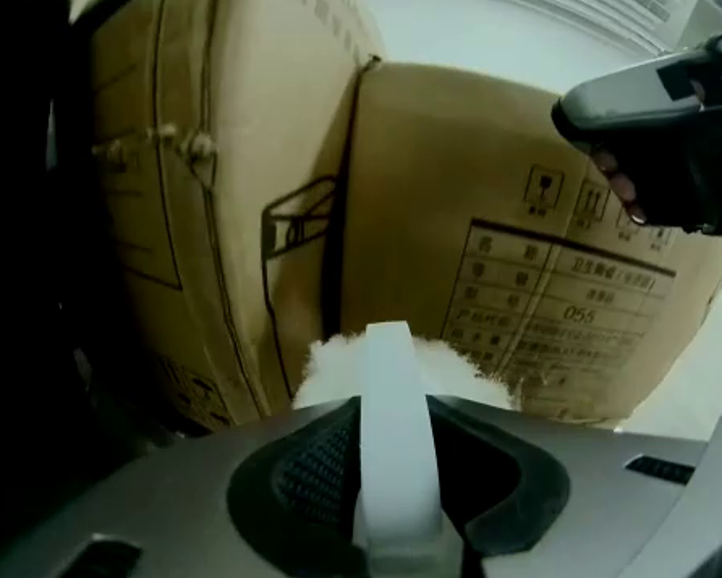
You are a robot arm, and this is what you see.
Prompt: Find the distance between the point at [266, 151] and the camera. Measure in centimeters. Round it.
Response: 13 centimeters

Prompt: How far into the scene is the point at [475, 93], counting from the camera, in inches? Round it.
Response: 7 inches

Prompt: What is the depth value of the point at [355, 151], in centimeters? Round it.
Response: 22 centimeters

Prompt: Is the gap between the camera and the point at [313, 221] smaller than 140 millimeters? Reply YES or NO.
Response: NO

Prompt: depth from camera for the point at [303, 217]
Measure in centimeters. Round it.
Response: 19 centimeters

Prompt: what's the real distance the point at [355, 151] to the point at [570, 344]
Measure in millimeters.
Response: 339 millimeters

